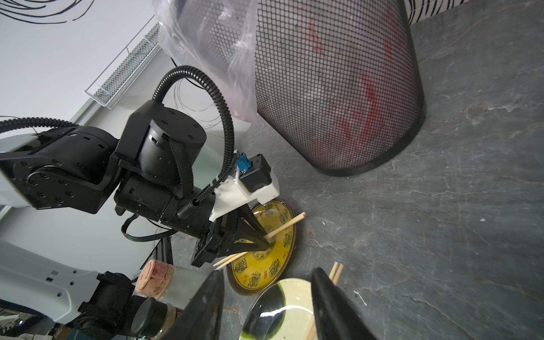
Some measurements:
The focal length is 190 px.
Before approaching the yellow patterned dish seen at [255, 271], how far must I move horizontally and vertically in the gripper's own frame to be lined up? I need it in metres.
0.018 left / 0.175 down
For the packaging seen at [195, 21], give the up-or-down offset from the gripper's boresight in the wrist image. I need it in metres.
0.119 up
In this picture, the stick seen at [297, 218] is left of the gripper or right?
right
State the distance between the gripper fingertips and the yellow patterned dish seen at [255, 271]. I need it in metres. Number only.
0.223
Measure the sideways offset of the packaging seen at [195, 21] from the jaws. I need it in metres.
0.059 left
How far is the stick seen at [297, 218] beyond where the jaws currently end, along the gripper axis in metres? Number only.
0.153
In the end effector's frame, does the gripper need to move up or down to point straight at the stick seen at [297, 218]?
down
